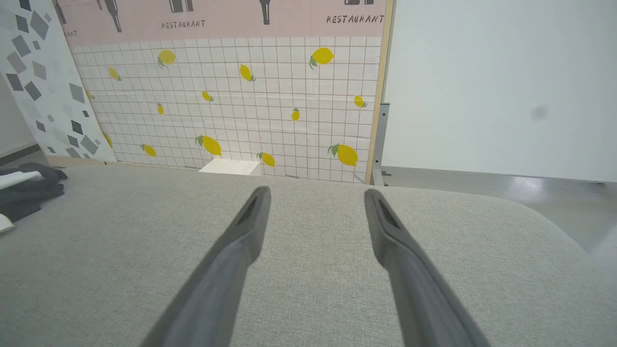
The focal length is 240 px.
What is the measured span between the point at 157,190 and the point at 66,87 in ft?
3.734

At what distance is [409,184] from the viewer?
3.750 feet

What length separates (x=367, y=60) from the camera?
793 mm

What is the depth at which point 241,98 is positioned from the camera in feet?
3.089

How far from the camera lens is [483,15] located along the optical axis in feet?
2.686

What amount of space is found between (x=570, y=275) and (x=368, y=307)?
26.3cm

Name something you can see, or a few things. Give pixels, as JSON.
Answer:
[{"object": "garment", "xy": [24, 193]}]

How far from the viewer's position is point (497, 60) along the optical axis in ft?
2.866

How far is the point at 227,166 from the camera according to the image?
3.391 ft

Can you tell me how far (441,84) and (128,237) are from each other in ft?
3.616

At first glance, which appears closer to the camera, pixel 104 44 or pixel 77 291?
pixel 77 291

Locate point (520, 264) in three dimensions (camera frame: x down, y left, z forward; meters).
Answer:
(0.117, -0.268, 0.288)

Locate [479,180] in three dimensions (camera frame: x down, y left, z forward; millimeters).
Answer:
(44, -815, 1111)

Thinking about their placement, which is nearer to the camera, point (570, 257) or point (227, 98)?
point (570, 257)

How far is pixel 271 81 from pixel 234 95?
16.4 cm

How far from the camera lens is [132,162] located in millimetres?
1200

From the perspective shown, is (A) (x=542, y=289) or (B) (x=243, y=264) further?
(A) (x=542, y=289)

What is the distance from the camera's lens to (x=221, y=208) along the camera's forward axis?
1.276 feet
